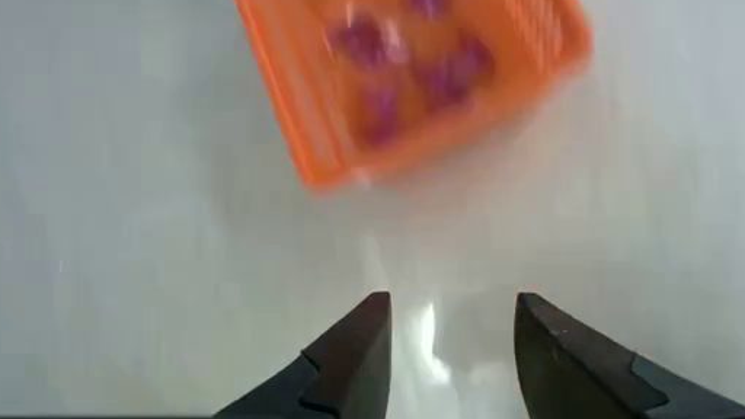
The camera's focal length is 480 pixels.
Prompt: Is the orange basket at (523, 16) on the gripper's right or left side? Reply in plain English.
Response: Confirmed: right.

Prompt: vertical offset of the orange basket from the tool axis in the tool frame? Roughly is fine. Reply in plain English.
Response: Go 75 millimeters up.

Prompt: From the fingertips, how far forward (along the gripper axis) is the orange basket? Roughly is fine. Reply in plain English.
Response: The orange basket: 128 millimeters.

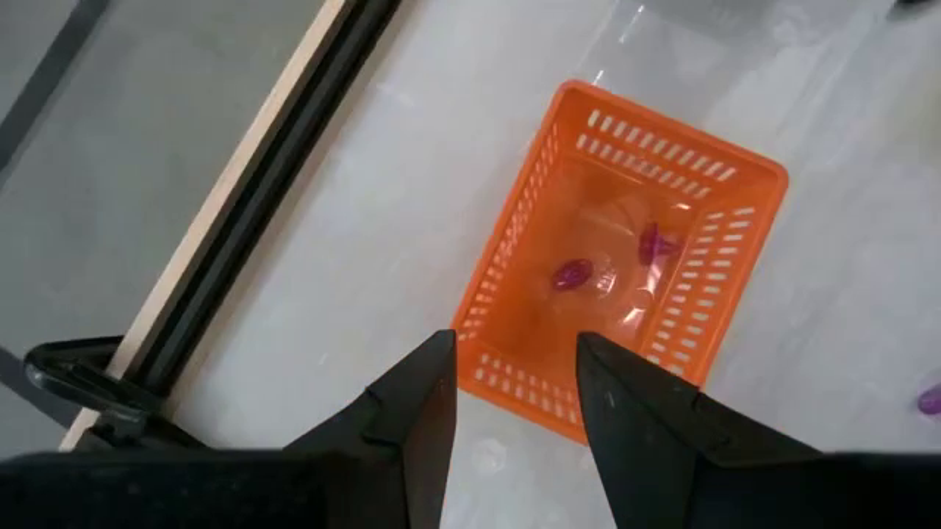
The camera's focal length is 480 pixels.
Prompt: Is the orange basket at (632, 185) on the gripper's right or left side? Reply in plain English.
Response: Confirmed: right.

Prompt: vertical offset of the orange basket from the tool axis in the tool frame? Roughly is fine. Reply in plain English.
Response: Go 8 millimeters up.

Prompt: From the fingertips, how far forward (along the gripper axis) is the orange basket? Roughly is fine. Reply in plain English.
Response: The orange basket: 174 millimeters.

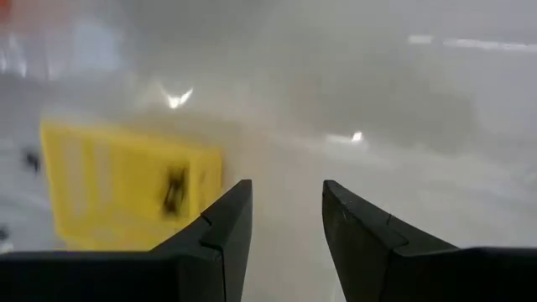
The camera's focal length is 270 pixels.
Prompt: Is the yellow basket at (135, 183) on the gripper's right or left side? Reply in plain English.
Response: Confirmed: left.

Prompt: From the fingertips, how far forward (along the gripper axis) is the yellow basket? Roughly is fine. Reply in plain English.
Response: The yellow basket: 144 millimeters.

